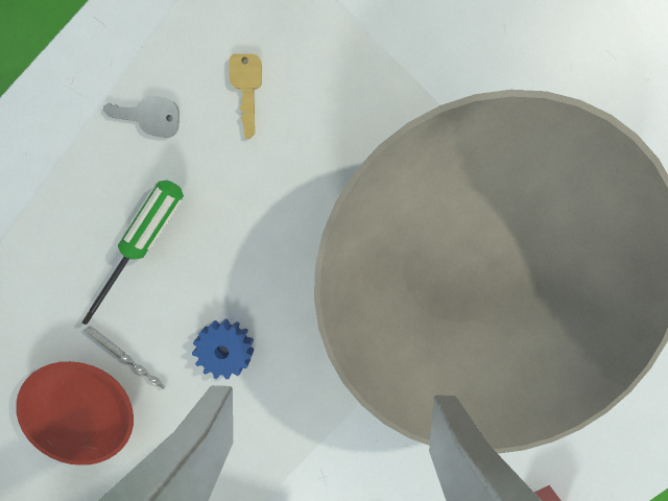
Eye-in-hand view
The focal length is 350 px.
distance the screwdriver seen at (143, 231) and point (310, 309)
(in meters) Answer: 0.111 m
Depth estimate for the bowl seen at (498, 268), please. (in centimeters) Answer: 22.5 cm
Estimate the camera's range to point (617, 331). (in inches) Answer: 7.8 in
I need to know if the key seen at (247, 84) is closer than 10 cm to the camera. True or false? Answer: False
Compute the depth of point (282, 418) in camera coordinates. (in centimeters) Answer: 24.6 cm
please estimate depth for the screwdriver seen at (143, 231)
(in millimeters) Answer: 204 mm
